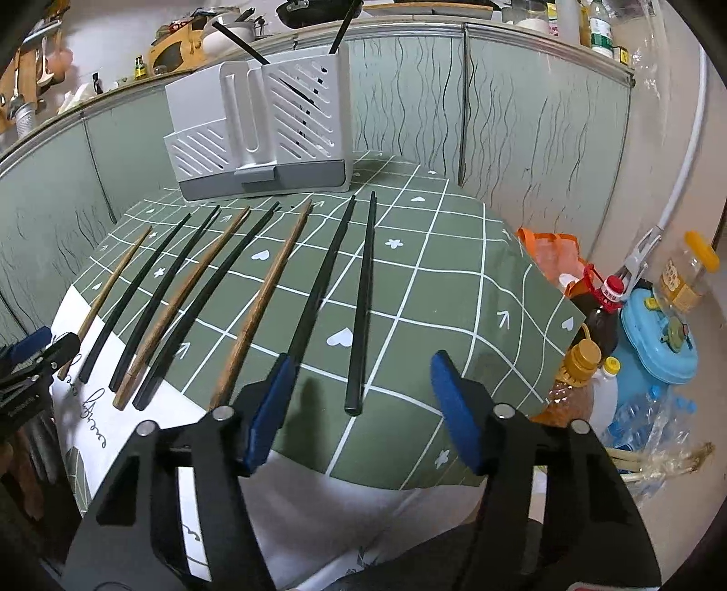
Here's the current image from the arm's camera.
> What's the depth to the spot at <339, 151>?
27.8 centimetres
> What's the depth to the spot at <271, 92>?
22.9 centimetres
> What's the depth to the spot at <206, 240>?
24.9 centimetres
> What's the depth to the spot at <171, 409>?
12.2 centimetres
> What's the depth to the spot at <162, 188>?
40.8 centimetres
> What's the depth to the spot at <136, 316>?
17.5 centimetres
